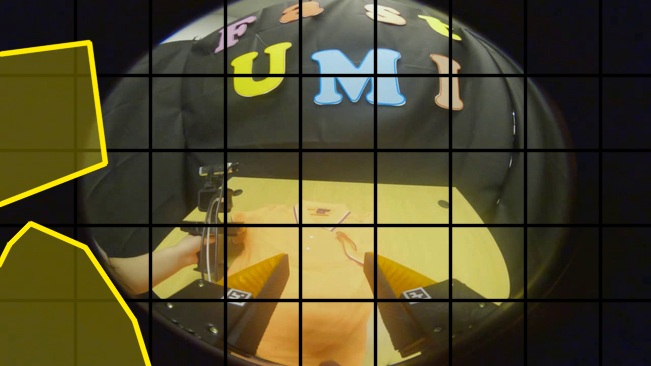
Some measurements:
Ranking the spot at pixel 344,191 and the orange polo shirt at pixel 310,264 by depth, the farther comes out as the spot at pixel 344,191.
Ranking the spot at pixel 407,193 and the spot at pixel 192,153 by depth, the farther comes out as the spot at pixel 192,153.
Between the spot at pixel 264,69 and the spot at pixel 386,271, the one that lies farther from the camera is the spot at pixel 264,69.
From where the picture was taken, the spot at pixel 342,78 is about forty-nine centimetres away.
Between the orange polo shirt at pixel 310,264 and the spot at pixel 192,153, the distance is one hundred two centimetres.
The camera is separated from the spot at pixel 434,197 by fifty-two centimetres.
